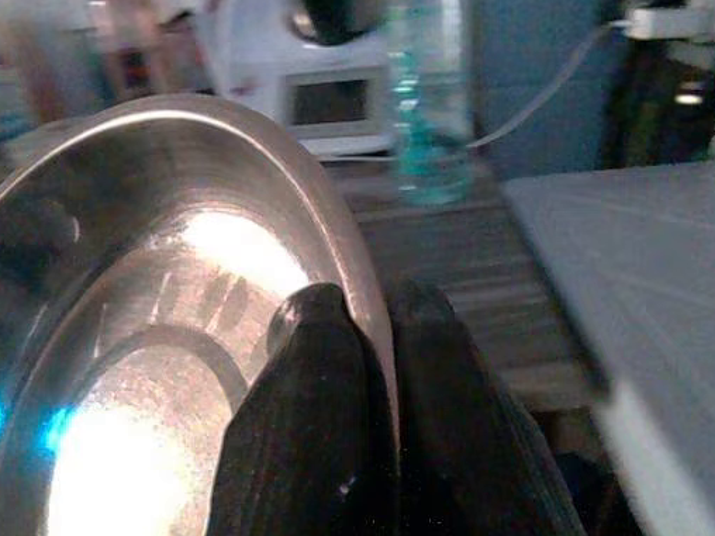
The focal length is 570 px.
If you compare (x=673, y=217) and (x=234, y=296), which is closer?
(x=234, y=296)

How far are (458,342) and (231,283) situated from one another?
0.084 m

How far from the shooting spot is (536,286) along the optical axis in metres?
0.356

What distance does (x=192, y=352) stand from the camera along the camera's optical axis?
146 millimetres

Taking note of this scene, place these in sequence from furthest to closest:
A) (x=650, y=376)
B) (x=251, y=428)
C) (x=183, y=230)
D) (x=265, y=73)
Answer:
1. (x=265, y=73)
2. (x=650, y=376)
3. (x=183, y=230)
4. (x=251, y=428)

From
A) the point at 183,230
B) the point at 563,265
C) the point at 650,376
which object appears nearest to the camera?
the point at 183,230

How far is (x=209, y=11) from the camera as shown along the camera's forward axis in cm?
82.0

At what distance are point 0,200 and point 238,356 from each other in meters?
0.079

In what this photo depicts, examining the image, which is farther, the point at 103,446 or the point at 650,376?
the point at 650,376

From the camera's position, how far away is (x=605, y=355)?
28.9cm

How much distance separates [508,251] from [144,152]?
1.016ft

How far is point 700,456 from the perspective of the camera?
0.223m

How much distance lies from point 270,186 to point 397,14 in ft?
1.240

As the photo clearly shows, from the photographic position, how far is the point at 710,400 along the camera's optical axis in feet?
0.824

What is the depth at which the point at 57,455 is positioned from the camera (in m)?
0.161

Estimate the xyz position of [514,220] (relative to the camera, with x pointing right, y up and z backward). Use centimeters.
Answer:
(12.3, 3.7, -45.6)

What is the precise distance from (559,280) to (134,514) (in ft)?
0.966

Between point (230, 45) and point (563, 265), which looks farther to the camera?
point (230, 45)

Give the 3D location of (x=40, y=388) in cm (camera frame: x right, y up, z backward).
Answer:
(-9.6, -3.7, -16.8)

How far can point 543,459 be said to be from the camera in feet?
0.204

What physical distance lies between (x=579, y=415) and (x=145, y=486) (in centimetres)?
20.8

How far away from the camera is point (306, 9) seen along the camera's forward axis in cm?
62.1

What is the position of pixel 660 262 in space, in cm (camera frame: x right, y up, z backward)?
(19.2, 0.3, -37.1)
